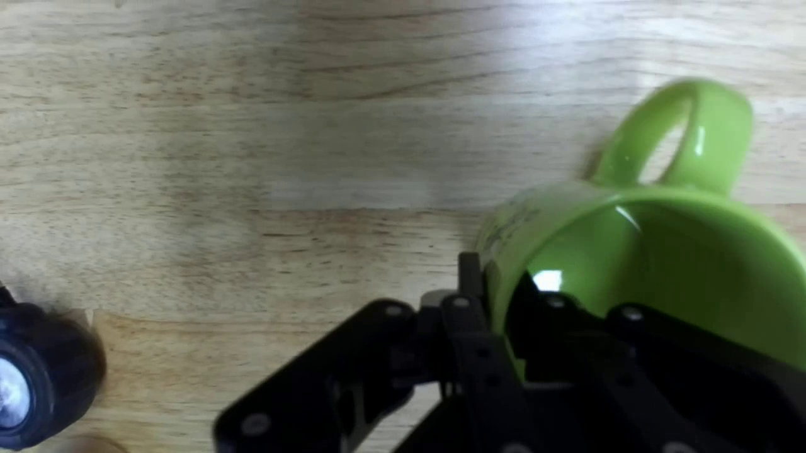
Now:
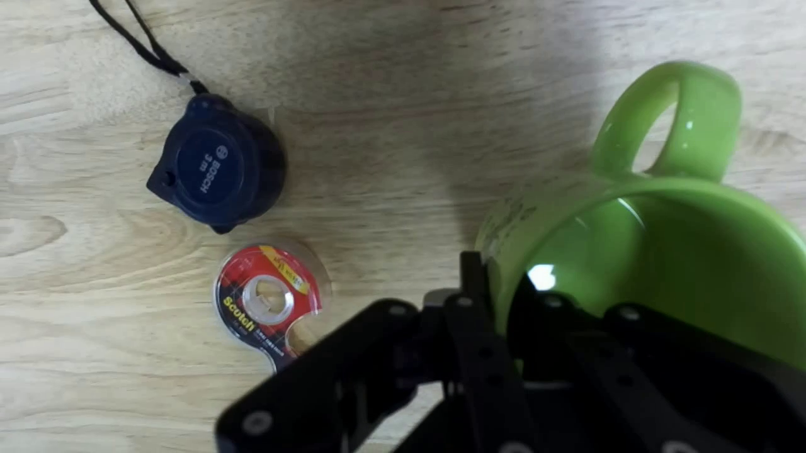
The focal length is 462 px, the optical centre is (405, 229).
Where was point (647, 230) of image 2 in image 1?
moved
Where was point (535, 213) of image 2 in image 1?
moved
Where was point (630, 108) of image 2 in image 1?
moved
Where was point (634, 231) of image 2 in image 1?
moved
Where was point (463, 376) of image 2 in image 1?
on the gripper
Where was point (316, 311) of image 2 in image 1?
out of view
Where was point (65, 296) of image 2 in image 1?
out of view
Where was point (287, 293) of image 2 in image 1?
out of view
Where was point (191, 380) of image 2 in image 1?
out of view
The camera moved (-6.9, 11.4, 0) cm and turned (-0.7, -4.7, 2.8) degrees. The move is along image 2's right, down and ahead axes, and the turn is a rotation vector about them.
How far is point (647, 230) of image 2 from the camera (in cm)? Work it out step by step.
In image 1: it moved, so can't triangulate
Depth ≈ 19.7 cm
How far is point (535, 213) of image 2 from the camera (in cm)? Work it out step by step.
In image 1: it moved, so can't triangulate
Depth ≈ 14.0 cm
